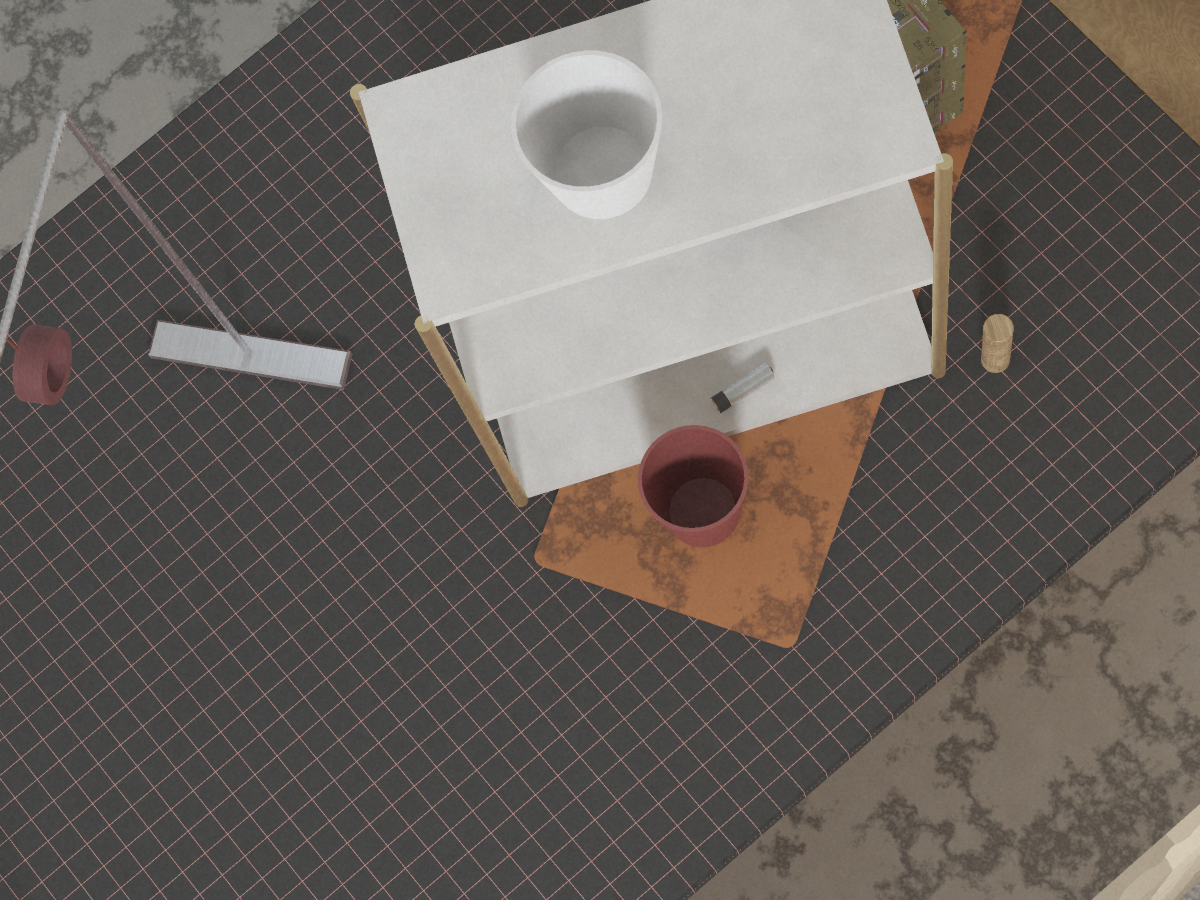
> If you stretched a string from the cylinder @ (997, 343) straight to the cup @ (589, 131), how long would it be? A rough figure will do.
0.4 m.
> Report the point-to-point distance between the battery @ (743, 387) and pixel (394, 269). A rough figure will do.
0.3 m.
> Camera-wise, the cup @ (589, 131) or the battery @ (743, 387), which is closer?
The cup.
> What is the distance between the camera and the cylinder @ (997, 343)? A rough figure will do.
1.9 m.
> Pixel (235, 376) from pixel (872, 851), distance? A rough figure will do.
0.9 m.
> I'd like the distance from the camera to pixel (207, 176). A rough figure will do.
2.1 m.
